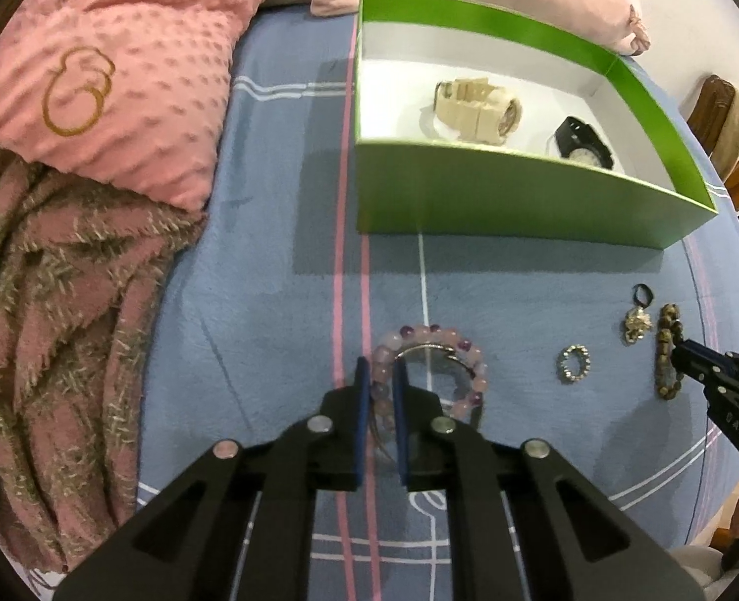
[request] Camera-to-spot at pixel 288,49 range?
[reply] 22.6 cm
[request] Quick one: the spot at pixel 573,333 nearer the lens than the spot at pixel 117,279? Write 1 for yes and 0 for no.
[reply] 0
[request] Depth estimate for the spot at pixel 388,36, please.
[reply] 19.6 cm
